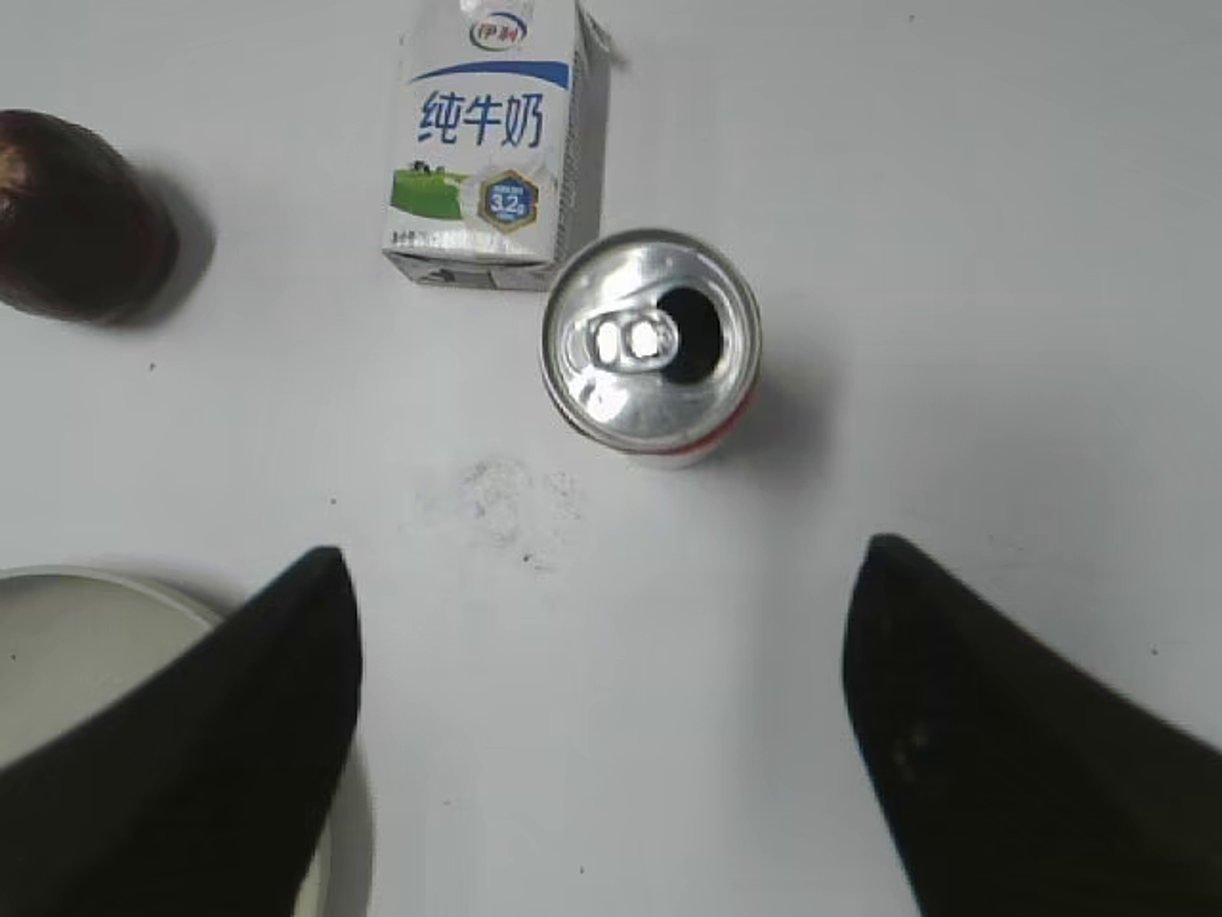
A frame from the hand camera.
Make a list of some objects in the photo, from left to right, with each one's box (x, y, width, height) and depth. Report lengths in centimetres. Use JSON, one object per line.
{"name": "white plate", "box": [0, 567, 330, 350], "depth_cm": 36.8}
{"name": "dark red apple", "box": [0, 111, 178, 212], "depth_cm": 33.1}
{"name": "white milk carton", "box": [384, 0, 212, 290], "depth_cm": 33.9}
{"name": "silver soda can", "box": [542, 229, 220, 237], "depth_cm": 22.1}

